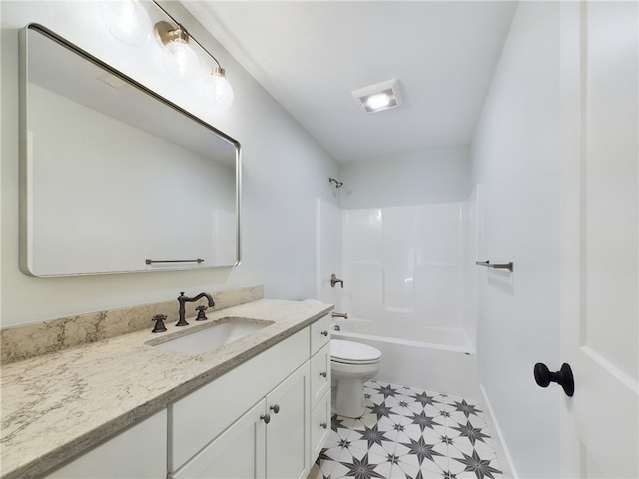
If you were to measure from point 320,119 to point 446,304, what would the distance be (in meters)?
2.26

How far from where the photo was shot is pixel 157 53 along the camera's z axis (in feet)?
3.77

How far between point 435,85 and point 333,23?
2.83ft

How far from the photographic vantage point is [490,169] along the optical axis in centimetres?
181

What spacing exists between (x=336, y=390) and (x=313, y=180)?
6.12 feet

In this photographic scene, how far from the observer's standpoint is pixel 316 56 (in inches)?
61.3

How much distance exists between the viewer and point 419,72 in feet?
5.53

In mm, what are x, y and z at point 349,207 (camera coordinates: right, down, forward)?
(382, -407, 3342)

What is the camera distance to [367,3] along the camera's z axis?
1.23 m

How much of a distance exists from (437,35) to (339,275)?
243cm

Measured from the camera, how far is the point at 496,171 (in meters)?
1.65

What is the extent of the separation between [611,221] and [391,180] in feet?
9.21

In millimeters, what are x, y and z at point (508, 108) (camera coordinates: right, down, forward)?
(990, -687, 1396)

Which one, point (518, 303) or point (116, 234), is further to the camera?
point (518, 303)

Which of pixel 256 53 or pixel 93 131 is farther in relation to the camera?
pixel 256 53

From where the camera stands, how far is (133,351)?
2.70ft

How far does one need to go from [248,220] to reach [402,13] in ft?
4.40

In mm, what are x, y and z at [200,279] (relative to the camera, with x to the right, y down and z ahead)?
(-602, 204, 1347)

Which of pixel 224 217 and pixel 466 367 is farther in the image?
pixel 466 367

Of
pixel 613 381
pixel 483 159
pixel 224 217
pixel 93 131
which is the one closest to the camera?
pixel 613 381

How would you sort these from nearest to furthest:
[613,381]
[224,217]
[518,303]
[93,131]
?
[613,381]
[93,131]
[518,303]
[224,217]

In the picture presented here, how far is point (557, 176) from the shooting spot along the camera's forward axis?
0.85 meters

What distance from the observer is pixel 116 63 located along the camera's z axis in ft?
3.28
